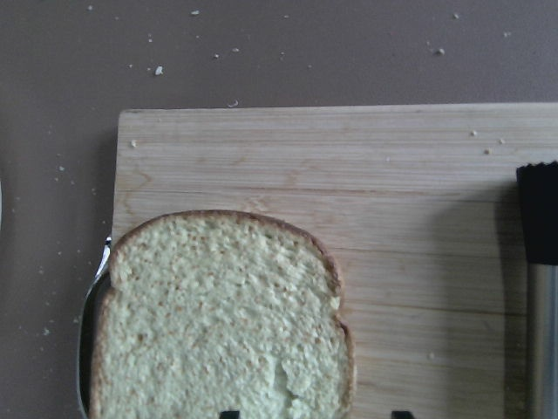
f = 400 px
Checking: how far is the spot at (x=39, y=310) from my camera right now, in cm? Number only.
22.3
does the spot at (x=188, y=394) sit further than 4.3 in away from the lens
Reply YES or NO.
YES.
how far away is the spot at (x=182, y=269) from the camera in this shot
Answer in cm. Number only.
17.0
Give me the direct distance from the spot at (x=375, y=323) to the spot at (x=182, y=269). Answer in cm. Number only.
8.5
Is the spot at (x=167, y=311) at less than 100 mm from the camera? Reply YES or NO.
NO.
